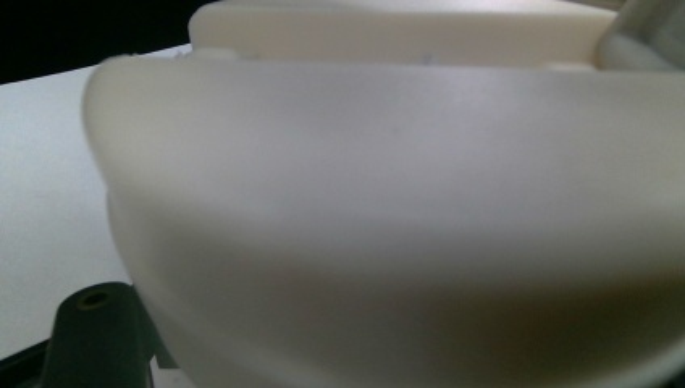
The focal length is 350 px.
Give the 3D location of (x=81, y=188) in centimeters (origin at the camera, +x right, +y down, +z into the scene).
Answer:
(-15.3, -0.3, 20.4)

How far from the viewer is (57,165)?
220 mm

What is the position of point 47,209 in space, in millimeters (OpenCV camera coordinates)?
(-161, 9, 190)

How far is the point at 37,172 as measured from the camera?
0.706ft

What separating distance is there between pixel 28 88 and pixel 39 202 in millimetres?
188

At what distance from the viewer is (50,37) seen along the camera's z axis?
414 millimetres

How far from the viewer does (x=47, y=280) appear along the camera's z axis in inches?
6.10

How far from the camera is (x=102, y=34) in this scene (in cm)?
42.5

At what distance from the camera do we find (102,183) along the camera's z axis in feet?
0.682

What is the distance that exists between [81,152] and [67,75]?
0.165m

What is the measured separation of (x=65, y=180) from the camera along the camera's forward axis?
209mm

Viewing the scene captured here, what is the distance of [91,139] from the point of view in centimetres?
24.5

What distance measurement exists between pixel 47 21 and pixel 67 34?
0.021 metres

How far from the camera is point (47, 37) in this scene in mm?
414

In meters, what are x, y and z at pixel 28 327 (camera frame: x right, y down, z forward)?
(-0.124, 0.053, 0.138)
